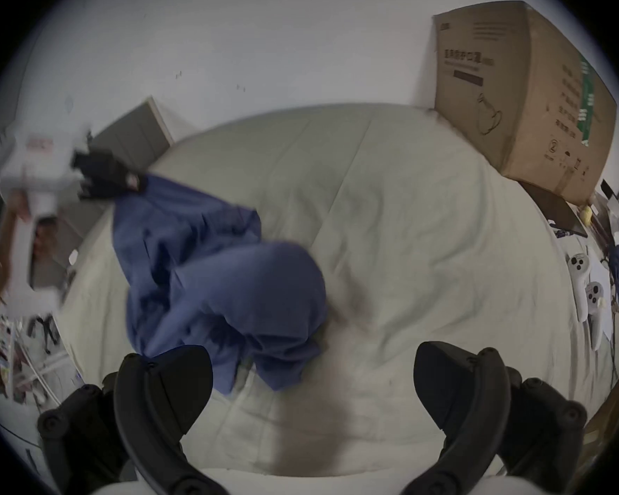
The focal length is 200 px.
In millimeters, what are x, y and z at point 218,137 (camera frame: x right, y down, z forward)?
(-362, -442, 671)

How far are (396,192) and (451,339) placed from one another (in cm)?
23.2

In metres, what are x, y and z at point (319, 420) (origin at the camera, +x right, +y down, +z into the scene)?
(0.009, 0.155, 0.134)

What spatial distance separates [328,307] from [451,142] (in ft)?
1.83

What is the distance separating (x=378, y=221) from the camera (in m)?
0.26

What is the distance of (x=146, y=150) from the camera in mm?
787

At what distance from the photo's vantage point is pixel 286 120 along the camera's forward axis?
2.091ft

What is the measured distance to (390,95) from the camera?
68.3 centimetres

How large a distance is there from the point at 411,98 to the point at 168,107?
130.2cm

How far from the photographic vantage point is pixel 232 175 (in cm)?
41.6

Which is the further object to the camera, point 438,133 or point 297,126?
point 297,126

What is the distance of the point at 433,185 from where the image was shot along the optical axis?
0.985ft

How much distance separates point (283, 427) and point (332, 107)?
939 millimetres

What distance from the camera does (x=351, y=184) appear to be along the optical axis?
32.4cm

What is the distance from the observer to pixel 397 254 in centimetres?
22.8

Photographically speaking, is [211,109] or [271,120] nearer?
[271,120]

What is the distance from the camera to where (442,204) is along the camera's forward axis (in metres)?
0.27

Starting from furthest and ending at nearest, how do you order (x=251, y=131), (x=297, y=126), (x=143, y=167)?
(x=143, y=167)
(x=251, y=131)
(x=297, y=126)

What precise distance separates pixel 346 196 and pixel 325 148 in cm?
19.1

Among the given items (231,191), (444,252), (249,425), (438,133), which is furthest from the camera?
(438,133)

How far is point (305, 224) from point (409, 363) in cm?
21.6

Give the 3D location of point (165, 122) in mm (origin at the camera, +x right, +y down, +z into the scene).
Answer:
(-890, -788, 867)

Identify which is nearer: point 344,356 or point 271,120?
point 344,356
